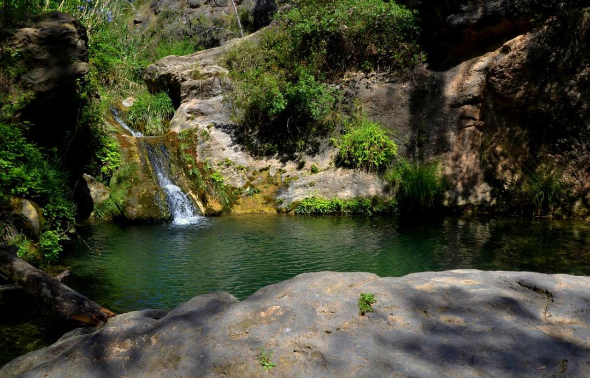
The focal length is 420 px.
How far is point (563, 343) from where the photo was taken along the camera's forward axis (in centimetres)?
248

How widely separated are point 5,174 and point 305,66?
8908 mm

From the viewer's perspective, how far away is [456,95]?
10430mm

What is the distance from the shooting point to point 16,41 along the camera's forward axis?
6082mm

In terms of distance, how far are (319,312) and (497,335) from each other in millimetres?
1148

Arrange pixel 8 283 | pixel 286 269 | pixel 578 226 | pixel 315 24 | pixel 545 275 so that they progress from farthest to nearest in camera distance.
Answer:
pixel 315 24
pixel 578 226
pixel 286 269
pixel 8 283
pixel 545 275

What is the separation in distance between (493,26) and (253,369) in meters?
10.3

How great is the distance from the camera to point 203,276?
5785 millimetres

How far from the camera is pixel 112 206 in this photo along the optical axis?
380 inches

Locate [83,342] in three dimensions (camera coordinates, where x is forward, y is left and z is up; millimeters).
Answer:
(2924, 1472, -1065)

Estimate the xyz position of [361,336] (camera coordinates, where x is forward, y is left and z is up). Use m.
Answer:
(2.69, -0.42, -0.94)

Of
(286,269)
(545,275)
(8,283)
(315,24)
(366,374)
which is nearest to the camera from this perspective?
(366,374)

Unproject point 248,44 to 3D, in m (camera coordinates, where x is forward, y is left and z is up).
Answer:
(14.18, 1.56, 4.89)

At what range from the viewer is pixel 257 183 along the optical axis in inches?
444

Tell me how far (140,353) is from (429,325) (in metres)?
1.89

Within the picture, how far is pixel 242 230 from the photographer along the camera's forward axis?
28.5 ft

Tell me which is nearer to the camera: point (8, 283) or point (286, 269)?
point (8, 283)

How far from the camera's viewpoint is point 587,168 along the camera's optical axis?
8969mm

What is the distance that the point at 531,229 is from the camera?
26.6 feet

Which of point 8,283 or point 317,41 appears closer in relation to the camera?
point 8,283

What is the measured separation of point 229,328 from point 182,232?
598 centimetres

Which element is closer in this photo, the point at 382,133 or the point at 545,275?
the point at 545,275

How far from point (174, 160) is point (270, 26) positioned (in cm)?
633
